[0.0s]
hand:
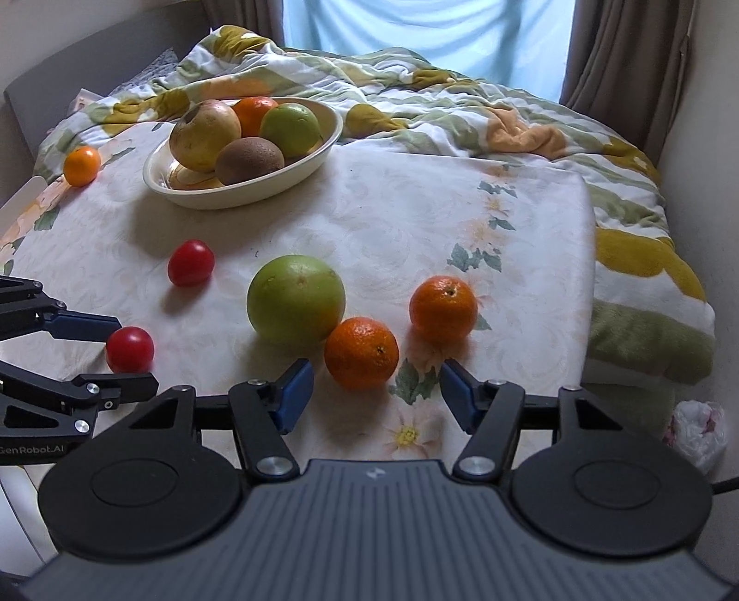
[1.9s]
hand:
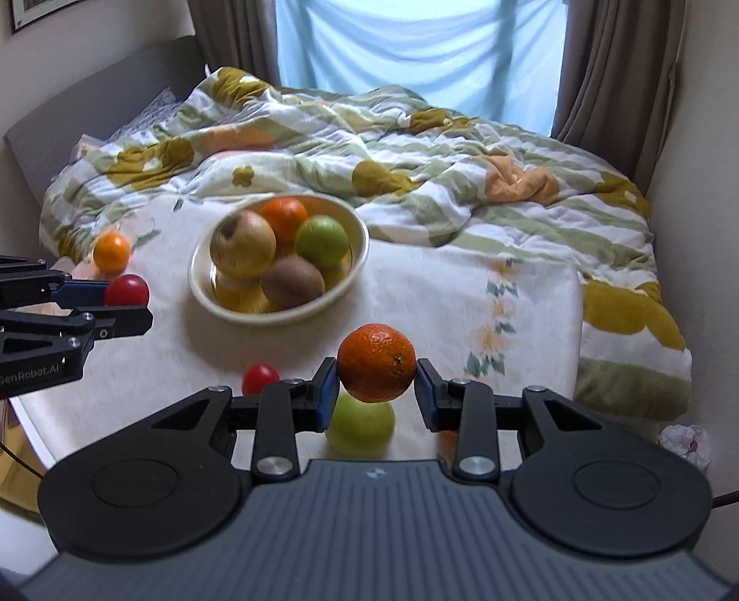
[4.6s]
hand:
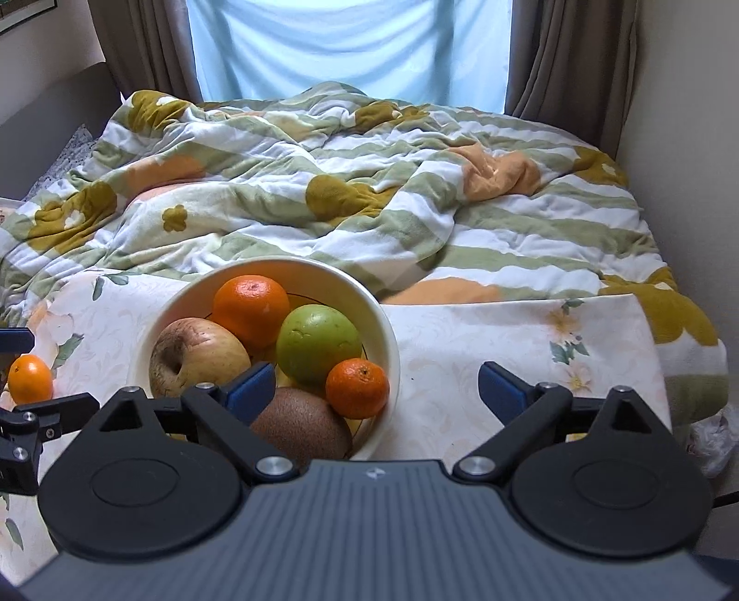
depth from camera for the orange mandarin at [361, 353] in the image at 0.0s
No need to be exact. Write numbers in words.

fifteen centimetres

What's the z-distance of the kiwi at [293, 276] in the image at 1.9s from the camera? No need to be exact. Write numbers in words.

thirty centimetres

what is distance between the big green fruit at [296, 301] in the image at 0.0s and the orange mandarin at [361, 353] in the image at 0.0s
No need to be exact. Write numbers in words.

four centimetres

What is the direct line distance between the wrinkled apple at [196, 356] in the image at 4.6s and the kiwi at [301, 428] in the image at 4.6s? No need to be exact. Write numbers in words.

seven centimetres

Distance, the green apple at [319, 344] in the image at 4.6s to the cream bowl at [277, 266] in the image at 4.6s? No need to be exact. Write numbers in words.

ten centimetres

